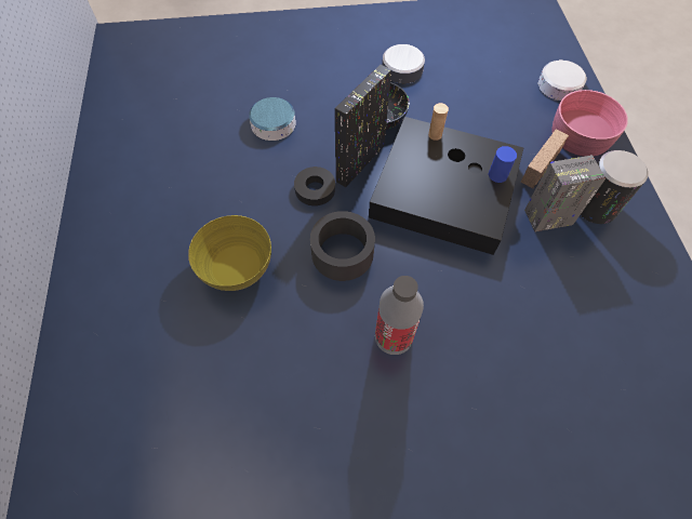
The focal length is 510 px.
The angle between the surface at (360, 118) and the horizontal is 90 degrees.
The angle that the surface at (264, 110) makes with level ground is 0 degrees.
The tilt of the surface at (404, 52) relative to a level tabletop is 0 degrees.
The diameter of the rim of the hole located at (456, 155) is 3.1 centimetres.
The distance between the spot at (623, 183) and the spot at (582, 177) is 7.4 centimetres.
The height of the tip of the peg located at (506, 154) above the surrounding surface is 5.3 centimetres.
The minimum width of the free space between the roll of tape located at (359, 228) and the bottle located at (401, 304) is 8.5 centimetres.
